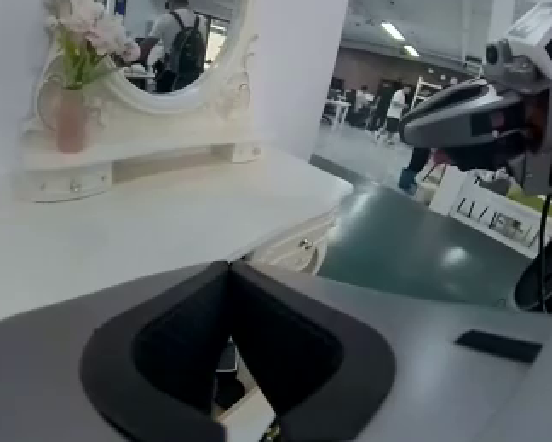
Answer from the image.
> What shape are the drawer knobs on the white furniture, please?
Small and rounded
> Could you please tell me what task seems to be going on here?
Unclear; perhaps working at a dressing table
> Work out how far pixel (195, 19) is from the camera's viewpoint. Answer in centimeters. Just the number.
53.4
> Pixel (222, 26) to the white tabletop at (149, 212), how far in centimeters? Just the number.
59.4
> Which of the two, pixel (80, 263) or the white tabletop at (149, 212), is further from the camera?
white tabletop at (149, 212)
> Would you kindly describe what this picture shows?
A dark gripper is in front of a white vanity table with a mirror and a pink vase of pale flowers, with another robot arm at the right and people in a large room behind.
